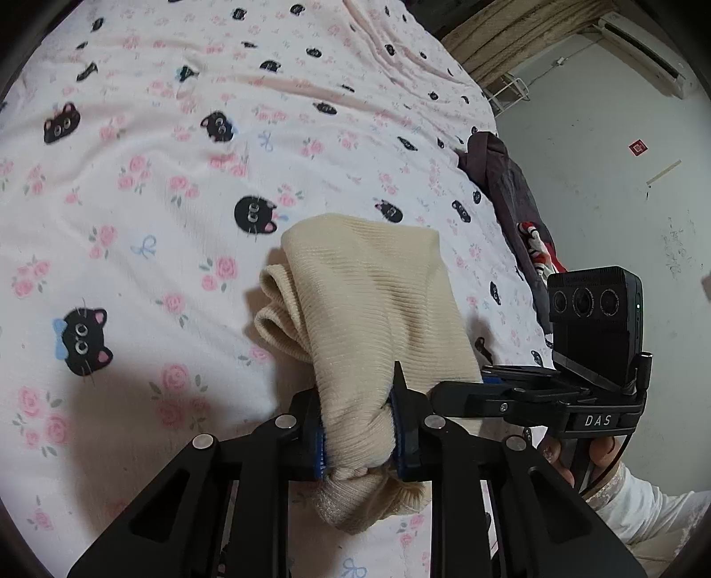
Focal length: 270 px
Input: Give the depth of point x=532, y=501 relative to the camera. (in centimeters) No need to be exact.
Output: 4 cm
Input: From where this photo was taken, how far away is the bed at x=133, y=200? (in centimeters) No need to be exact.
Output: 11 cm
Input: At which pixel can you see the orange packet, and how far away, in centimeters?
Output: I can't tell, because I don't see any orange packet.
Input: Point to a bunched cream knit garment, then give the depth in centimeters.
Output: x=369, y=303, 11 cm
